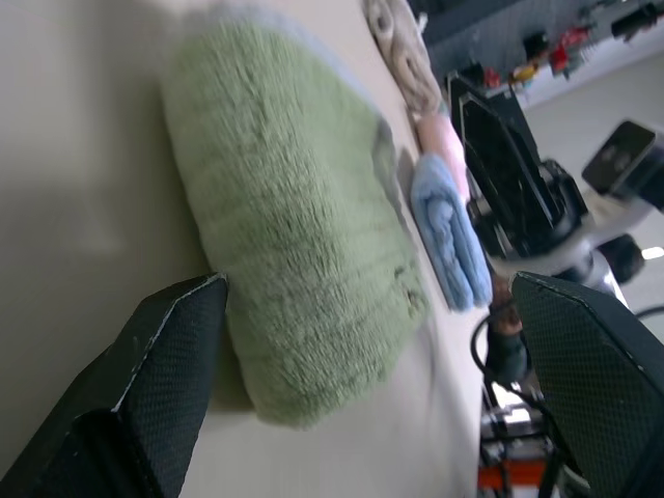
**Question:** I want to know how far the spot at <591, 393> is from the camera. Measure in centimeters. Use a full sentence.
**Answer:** The spot at <591, 393> has a depth from the camera of 7.0 cm.

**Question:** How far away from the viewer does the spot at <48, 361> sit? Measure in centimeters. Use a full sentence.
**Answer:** The spot at <48, 361> appears at a camera distance of 6.9 cm.

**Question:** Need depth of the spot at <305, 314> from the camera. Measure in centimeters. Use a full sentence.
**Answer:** The estimated depth of the spot at <305, 314> from the camera is 9.6 cm.

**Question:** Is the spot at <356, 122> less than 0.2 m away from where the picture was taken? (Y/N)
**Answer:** Y

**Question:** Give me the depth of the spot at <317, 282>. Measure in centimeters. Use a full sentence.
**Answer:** From the viewpoint of this photo, the spot at <317, 282> is 9.8 cm away.

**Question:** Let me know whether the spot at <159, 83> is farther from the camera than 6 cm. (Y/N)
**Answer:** Y

